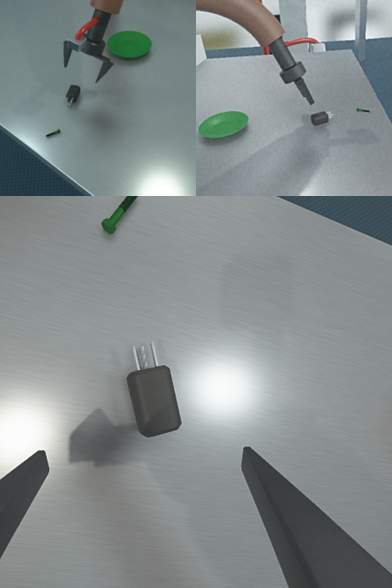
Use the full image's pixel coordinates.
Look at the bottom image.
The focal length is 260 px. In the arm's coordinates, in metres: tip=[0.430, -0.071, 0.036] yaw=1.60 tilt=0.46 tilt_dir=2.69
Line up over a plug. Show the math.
Plug: at (153, 396)
Going straight down, the gripper lands at: (130, 431)
Offset right in the image ~ 0.013 m
Offset up in the image ~ 0.027 m
Image right, in the arm's axes = (cos(yaw), sin(yaw)) = (cos(1.60), sin(1.60)) = (-0.029, 1.000)
Image up, in the arm's axes = (-sin(yaw), cos(yaw)) = (-1.000, -0.029)
Move = offset right * image right + offset up * image up = 0.013 * (-0.029, 1.000) + 0.027 * (-1.000, -0.029) = (-0.027, 0.012) m
Target = tip + move = (0.430, -0.071) + (-0.027, 0.012) = (0.403, -0.059) m
Distance to move = sqrt((-0.027)**2 + 0.012**2) = 0.030 m
Lined up to begin with (within 0.02 m)? 0.030 >= 0.02, so no
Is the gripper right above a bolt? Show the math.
Bolt: at (120, 212)
Going straight down, the gripper lands at: (130, 431)
Offset right in the image ~ -0.005 m
Offset up in the image ~ 0.156 m
Image right, in the arm's axes = (cos(yaw), sin(yaw)) = (cos(1.60), sin(1.60)) = (-0.029, 1.000)
Image up, in the arm's axes = (-sin(yaw), cos(yaw)) = (-1.000, -0.029)
Move = offset right * image right + offset up * image up = -0.005 * (-0.029, 1.000) + 0.156 * (-1.000, -0.029) = (-0.156, -0.010) m
Target = tip + move = (0.430, -0.071) + (-0.156, -0.010) = (0.274, -0.081) m
Distance to move = sqrt((-0.156)**2 + (-0.010)**2) = 0.156 m
Lined up (within 0.02 m)? 0.156 >= 0.02, so no
